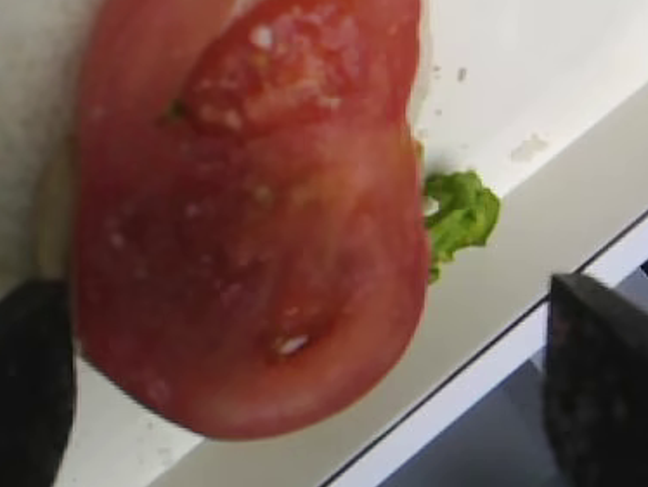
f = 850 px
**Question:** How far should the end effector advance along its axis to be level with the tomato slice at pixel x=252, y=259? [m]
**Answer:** Roughly 0.021 meters ahead of the tips.

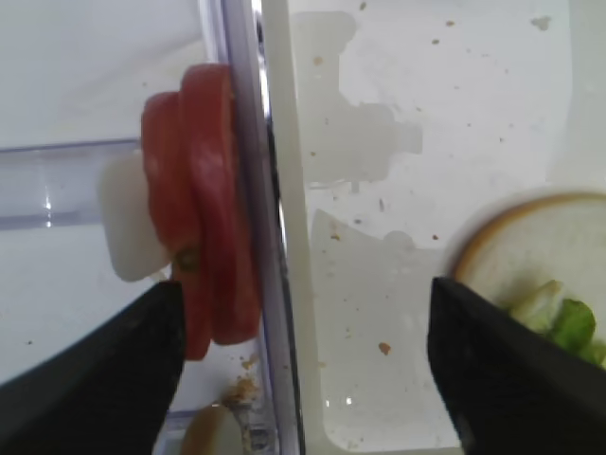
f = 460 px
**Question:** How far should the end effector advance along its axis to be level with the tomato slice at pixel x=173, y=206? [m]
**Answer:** Roughly 0.024 meters ahead of the tips.

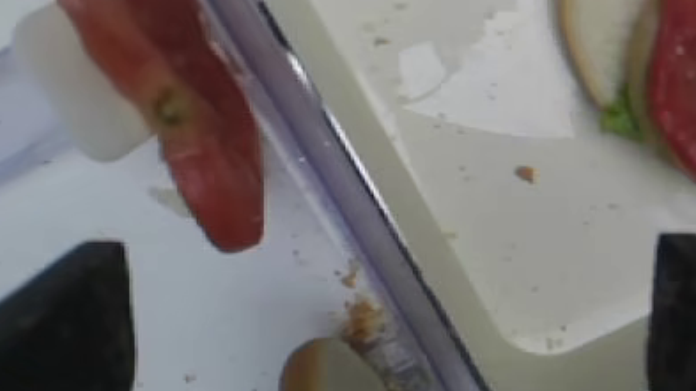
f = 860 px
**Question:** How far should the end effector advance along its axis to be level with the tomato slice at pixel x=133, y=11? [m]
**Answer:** Roughly 0.088 meters ahead of the tips.

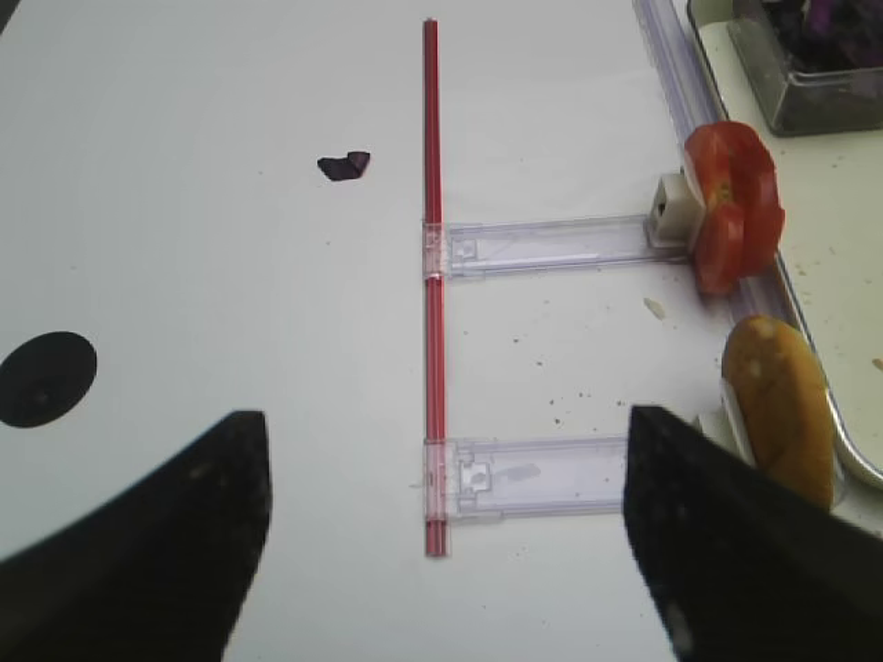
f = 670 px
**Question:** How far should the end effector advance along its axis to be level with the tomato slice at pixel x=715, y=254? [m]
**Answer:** Roughly 0.224 meters ahead of the tips.

